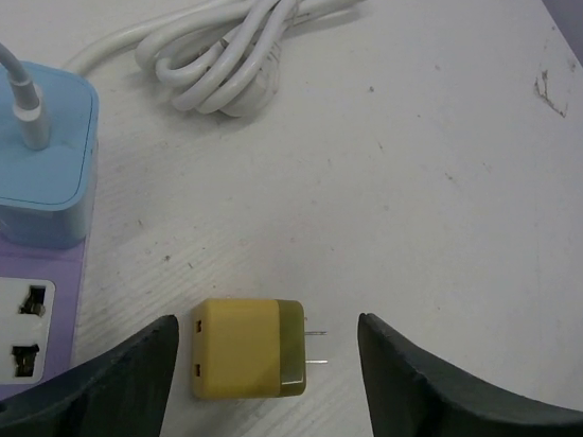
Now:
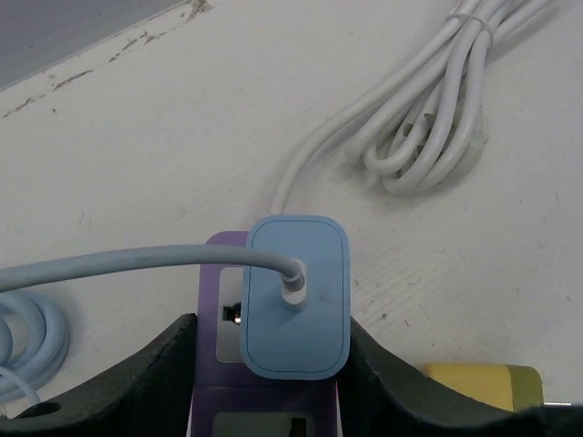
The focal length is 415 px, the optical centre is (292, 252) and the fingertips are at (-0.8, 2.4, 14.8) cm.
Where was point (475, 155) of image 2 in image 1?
[260, 93]
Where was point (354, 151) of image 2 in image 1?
[144, 52]
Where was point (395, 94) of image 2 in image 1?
[196, 15]
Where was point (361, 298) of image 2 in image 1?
[146, 239]
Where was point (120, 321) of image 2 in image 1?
out of view
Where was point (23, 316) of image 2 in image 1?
out of view
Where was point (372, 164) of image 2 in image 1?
[161, 73]
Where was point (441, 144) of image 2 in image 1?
[228, 69]
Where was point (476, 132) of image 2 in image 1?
[263, 71]
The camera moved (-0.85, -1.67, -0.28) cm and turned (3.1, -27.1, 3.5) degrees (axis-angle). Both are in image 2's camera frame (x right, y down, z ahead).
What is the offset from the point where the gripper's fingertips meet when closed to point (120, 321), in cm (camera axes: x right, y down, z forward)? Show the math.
In image 1: out of view, so can't triangulate
Estimated depth ≈ 19.1 cm
Right of the camera = (x − centre x) × depth / focal length = (120 − 292) × 19.1 / 415 = -7.9 cm
Down from the camera = (y − centre y) × depth / focal length = (321 − 252) × 19.1 / 415 = 3.2 cm
Offset = (right, down, depth) − fingertips = (-7.9, 3.2, 19.1) − (-0.8, 2.4, 14.8) = (-7.1, 0.8, 4.3) cm
Between the fingers? no
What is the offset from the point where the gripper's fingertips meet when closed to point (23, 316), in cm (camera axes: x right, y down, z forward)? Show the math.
In image 1: out of view, so can't triangulate
Estimated depth ≈ 17.2 cm
Right of the camera ≈ -11.3 cm
Down from the camera ≈ 2.7 cm
Offset = (right, down, depth) − fingertips = (-11.3, 2.7, 17.2) − (-0.8, 2.4, 14.8) = (-10.5, 0.3, 2.4) cm
Between the fingers? no
